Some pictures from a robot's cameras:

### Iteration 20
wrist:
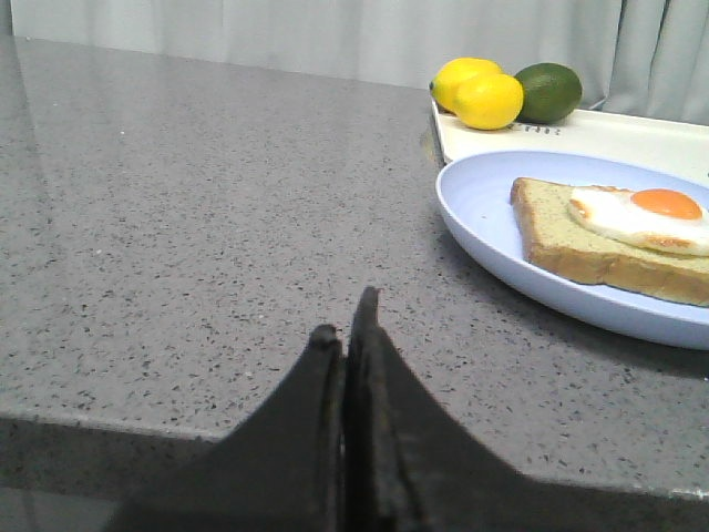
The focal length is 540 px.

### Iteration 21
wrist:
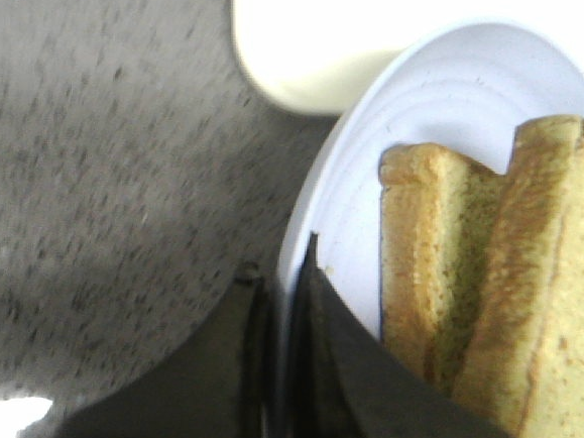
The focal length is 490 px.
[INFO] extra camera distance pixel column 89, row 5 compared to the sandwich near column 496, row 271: 1.2 inches
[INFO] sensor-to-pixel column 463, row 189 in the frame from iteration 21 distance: 7.1 inches
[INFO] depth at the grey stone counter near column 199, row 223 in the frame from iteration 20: 12.7 inches
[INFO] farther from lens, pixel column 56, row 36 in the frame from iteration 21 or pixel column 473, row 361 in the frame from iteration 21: Pixel column 56, row 36 in the frame from iteration 21
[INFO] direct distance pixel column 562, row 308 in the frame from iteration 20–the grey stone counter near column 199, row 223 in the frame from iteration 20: 8.1 inches
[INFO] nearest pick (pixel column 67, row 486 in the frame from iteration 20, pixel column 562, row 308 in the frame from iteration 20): Pixel column 67, row 486 in the frame from iteration 20
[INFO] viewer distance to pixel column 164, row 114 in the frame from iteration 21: 7.8 inches
